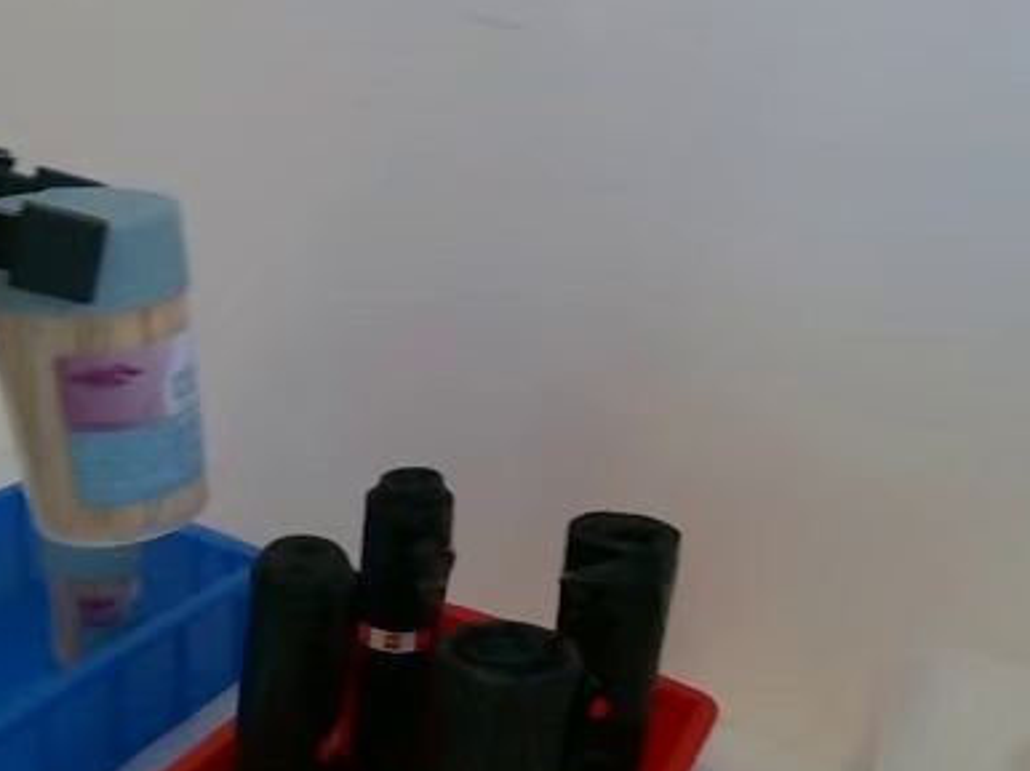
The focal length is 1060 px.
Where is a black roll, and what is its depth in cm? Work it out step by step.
Location: (305, 580)
Edges: (239, 729), (335, 734)
Apparent span = √((335 − 239)² + (734 − 729)²) = 96 px
Actual span ≈ 3.5 cm
Depth = focal length × actual span / apparent span = 1060 × 3.5 / 96 = 38.6 cm
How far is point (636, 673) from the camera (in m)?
0.437
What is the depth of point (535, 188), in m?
0.559
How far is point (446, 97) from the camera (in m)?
0.567
